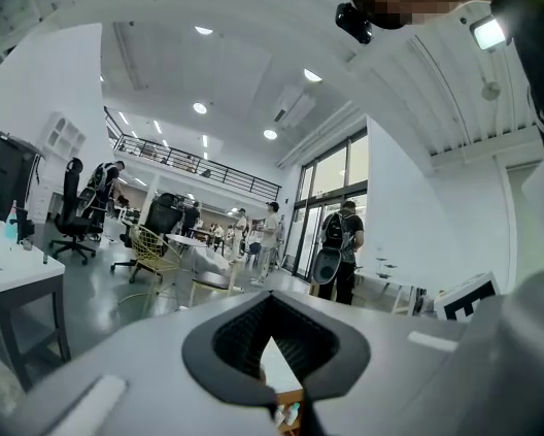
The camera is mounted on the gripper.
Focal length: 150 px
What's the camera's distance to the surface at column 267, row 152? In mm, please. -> 6997 millimeters
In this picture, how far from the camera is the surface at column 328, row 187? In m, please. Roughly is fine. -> 4.60 meters
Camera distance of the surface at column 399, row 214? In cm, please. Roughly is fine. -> 214 centimeters
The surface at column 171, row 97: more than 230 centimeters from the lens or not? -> yes
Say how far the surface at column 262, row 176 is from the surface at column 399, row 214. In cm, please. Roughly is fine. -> 574 centimeters
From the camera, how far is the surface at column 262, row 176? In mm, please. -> 6952 millimeters
